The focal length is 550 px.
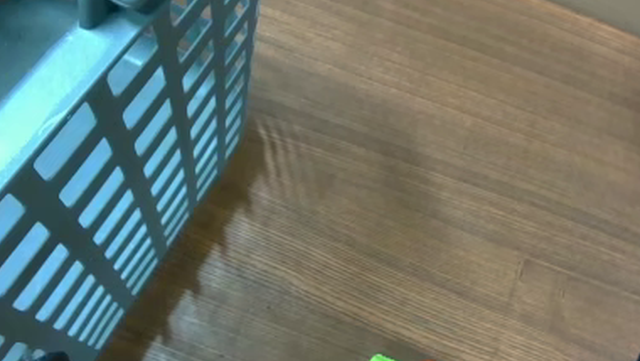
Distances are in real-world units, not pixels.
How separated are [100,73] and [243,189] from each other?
0.888 ft

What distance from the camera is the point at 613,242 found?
434 mm

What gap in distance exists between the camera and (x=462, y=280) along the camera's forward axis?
0.411 m

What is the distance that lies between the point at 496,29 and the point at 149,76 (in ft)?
1.331

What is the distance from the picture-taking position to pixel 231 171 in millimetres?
437

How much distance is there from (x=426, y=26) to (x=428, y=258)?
9.17 inches

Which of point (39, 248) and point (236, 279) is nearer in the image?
point (39, 248)

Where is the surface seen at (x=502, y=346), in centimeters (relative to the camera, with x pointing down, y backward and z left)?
(12.2, -39.1, -13.4)

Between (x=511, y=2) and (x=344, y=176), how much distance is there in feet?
0.874

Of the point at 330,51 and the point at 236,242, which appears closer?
the point at 236,242

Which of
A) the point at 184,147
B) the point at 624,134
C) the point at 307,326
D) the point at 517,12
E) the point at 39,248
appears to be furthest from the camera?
the point at 517,12

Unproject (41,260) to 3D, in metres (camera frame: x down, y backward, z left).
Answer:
(0.029, -0.204, 0.101)

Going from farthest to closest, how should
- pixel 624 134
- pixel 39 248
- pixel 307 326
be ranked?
pixel 624 134 > pixel 307 326 > pixel 39 248

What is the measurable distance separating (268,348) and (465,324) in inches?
5.68

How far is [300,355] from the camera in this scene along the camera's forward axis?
0.380 meters

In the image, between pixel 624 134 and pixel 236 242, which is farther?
pixel 624 134

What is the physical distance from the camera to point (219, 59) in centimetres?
27.7

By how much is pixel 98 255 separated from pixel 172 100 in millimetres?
77

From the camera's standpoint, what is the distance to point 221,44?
27.0cm

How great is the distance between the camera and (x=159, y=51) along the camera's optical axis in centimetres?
21.0

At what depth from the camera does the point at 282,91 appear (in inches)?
18.67

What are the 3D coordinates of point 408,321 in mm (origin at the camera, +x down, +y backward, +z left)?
(103, -395, -65)

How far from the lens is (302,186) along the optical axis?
1.432 feet
